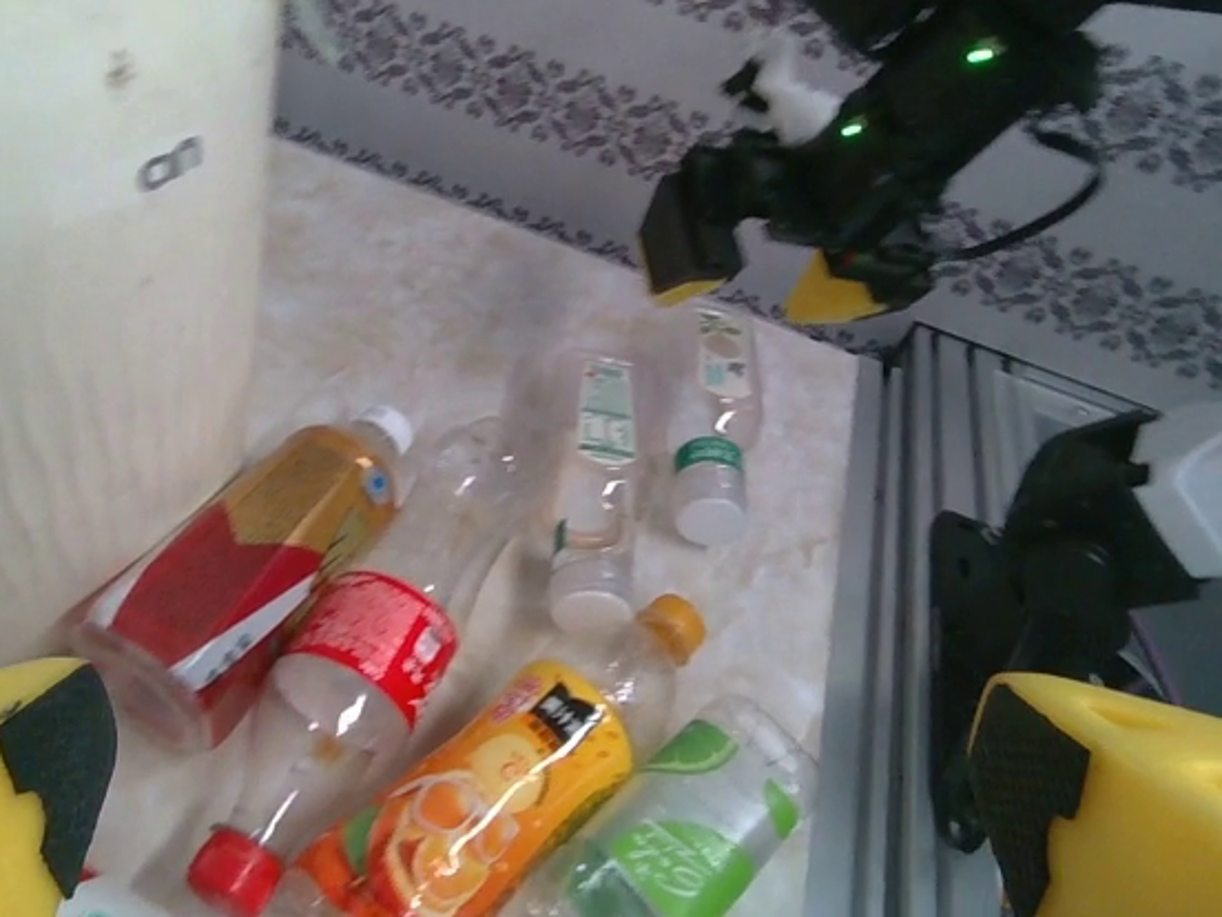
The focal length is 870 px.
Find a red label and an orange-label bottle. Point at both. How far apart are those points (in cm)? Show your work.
Red label: pixel (375, 623), depth ≈ 34.7 cm
Orange-label bottle: pixel (463, 827), depth ≈ 29.9 cm
Offset in the image plane ≈ 7.0 cm
Depth offset = 34.7 - 29.9 = 4.8 cm
Distance = sqrt(offset in the image plane^2 + depth offset^2) = sqrt(7.0^2 + 4.8^2) = 8.5 cm
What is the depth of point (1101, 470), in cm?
38.2
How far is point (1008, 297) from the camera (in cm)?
67.0
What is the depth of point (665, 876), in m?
0.304
